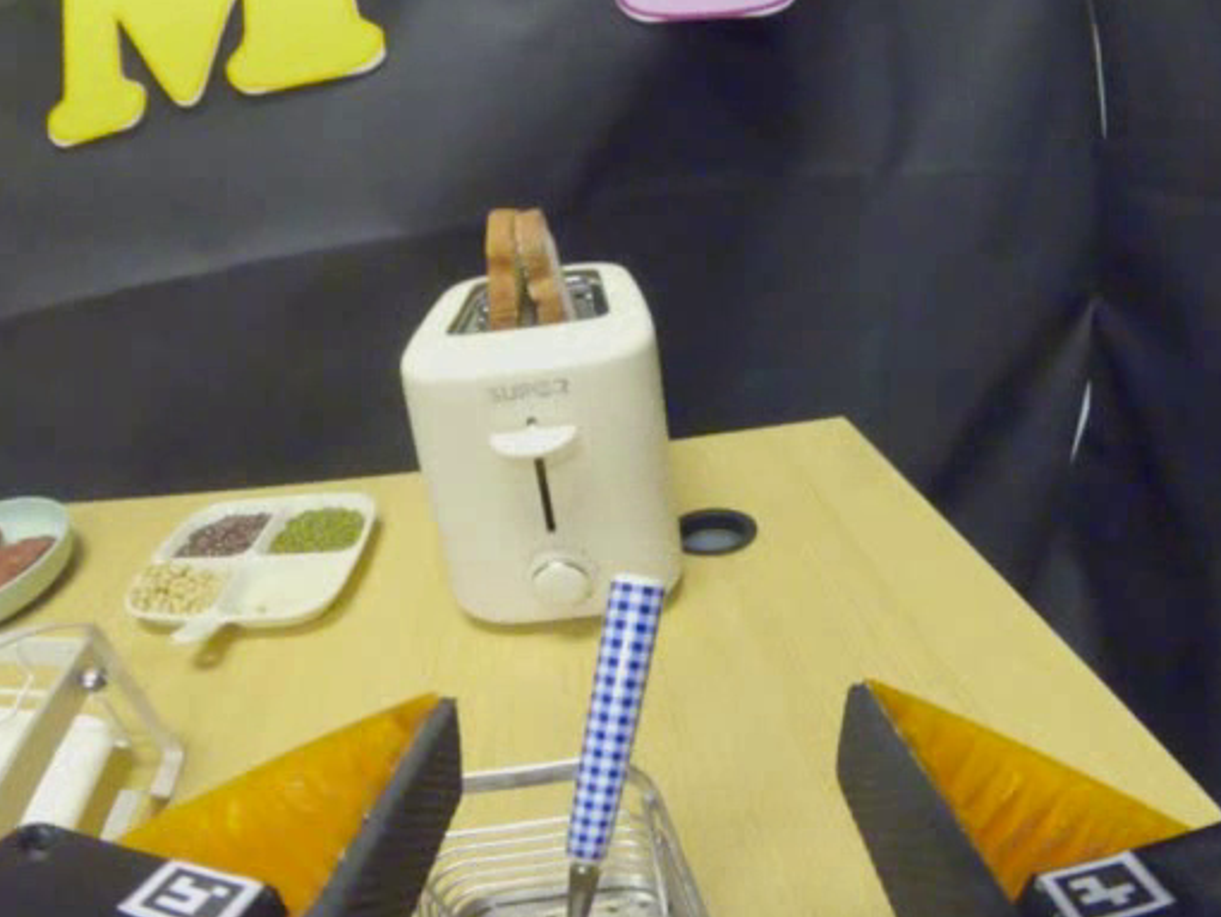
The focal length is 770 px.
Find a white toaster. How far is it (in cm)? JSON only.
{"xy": [539, 427], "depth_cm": 32.8}
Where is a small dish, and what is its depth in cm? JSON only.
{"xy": [27, 515], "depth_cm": 50.6}
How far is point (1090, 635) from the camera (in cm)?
77.6
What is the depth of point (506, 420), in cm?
32.8
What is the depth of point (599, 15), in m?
0.58
